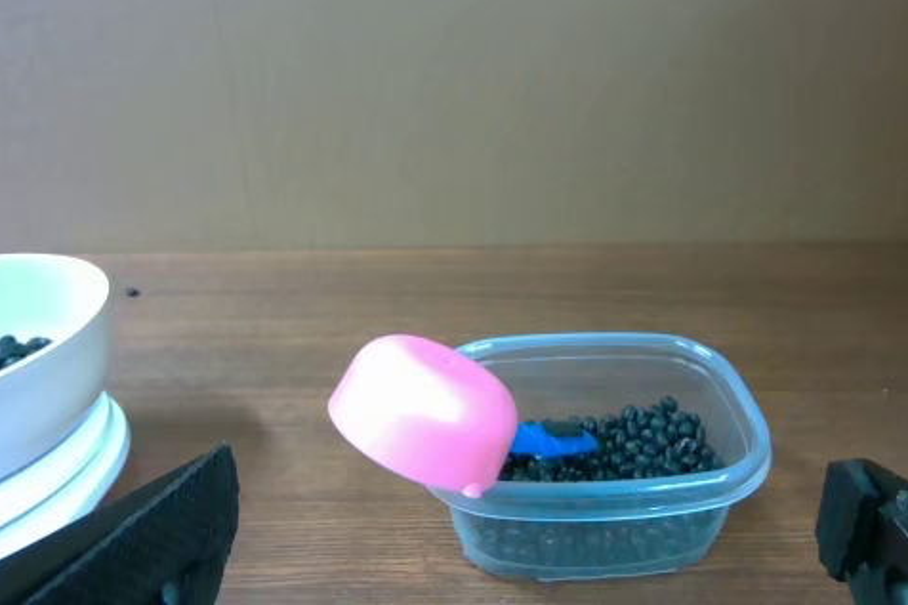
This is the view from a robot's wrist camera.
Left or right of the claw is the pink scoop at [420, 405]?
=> left
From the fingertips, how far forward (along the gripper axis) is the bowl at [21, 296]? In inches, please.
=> 9.9 in
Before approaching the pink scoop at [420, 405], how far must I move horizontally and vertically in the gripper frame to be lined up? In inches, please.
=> left 1.7 in / down 2.6 in
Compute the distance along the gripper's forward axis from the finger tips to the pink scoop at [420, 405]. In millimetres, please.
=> 105 mm
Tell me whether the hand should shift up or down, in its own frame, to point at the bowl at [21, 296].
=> down
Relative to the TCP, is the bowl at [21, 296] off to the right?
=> no
